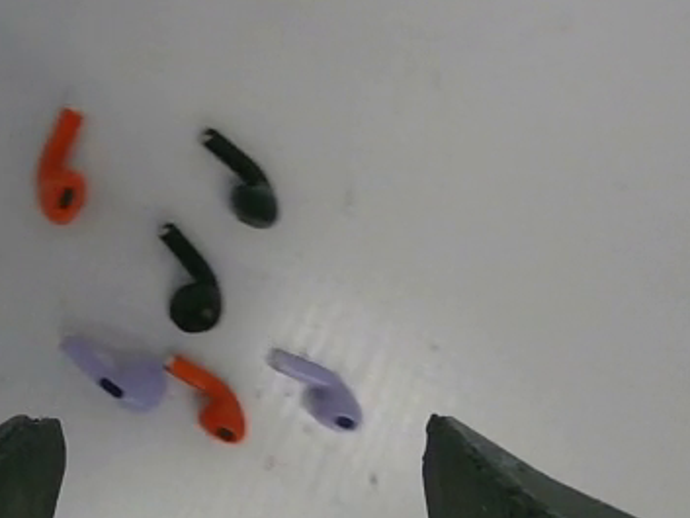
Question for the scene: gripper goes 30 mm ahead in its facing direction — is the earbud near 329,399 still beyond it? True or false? true
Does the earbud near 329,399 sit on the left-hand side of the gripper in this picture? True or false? false
